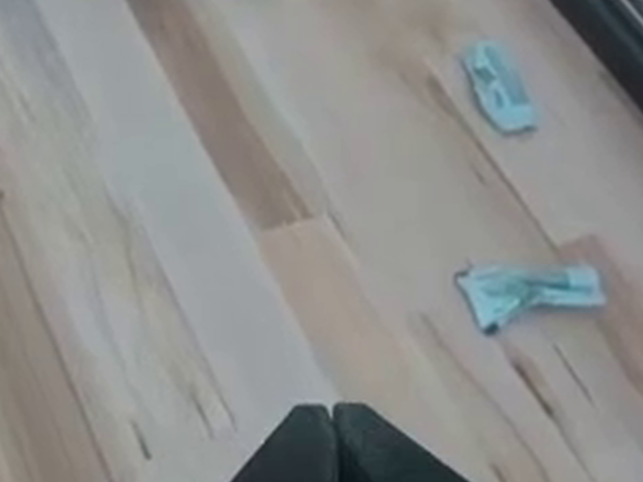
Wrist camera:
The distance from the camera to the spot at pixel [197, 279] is 37.9 cm.
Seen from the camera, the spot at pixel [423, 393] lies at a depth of 37.0 cm.
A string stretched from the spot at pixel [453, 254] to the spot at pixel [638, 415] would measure 10.4 cm.
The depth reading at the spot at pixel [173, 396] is 34.8 cm.
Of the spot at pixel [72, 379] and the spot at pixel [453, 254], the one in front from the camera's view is the spot at pixel [72, 379].
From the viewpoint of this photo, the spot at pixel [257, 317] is 37.4 cm away.
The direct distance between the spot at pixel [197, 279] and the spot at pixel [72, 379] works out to 7.0 cm.
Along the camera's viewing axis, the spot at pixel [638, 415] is 38.4 cm out.
